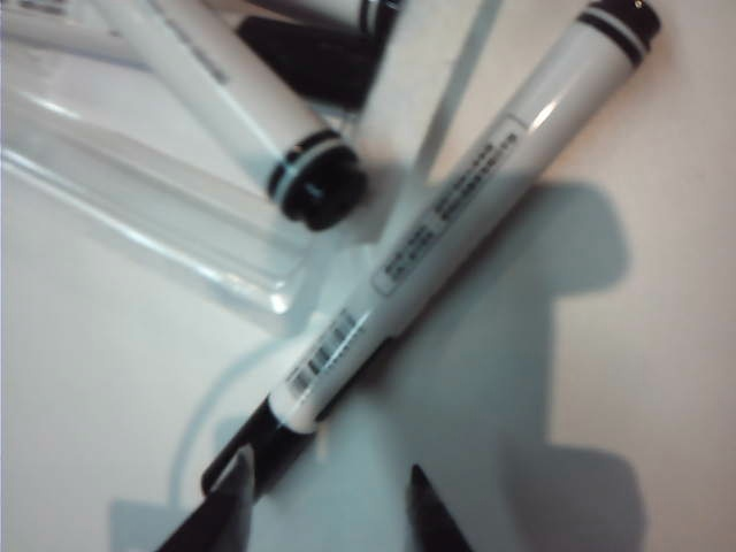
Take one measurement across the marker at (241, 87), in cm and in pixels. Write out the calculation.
Physical span ≈ 1.4 cm
Opposite edges: (203, 123), (265, 66)
Span in the image = √((265 - 203)² + (123 - 66)²) = 84 px
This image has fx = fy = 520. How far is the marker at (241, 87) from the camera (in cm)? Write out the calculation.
Distance from the camera = focal length · physical span / span in the image = 520 · 1.4 / 84 = 8.7 cm
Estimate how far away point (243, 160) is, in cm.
8.5
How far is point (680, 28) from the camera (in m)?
0.10
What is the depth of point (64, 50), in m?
0.14
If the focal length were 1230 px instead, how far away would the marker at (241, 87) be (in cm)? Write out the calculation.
Distance from the camera = focal length · physical span / span in the image = 1230 · 1.4 / 84 = 20.5 cm
